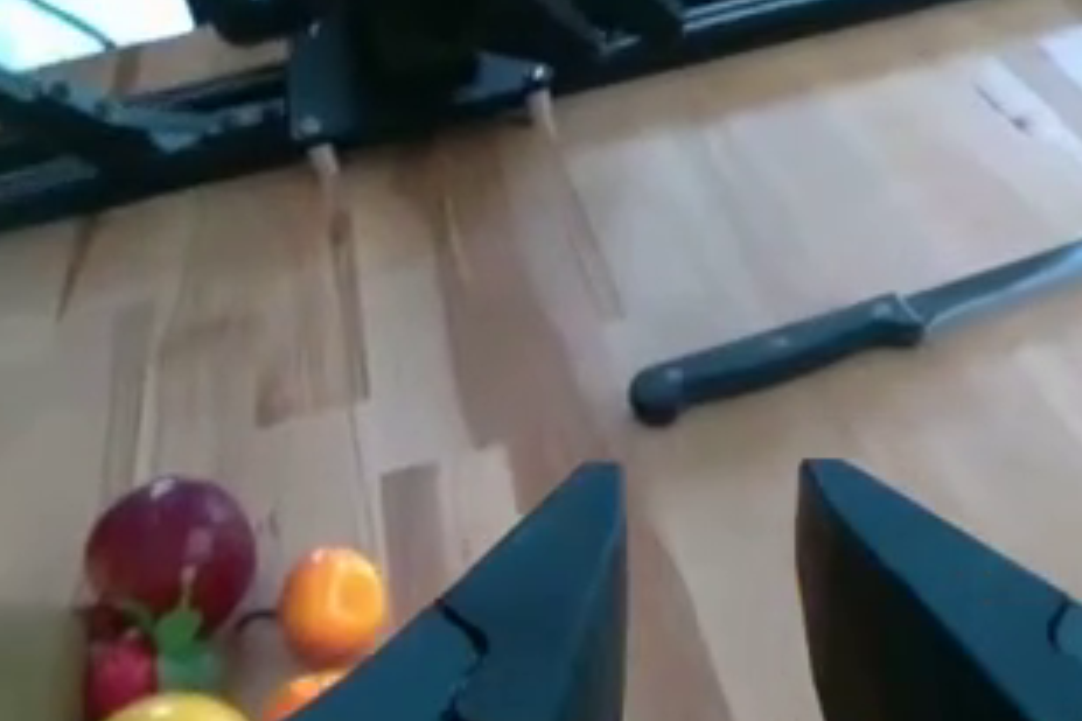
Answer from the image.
Q: To retreat from the small orange fruit at 330,596, should a gripper at the image's centre head left or right in the picture?
A: right
Q: Suppose a robot must pull the red apple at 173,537, not push it, so it lines up with the image centre. Which side of the red apple should the gripper hold, right or left?
A: right
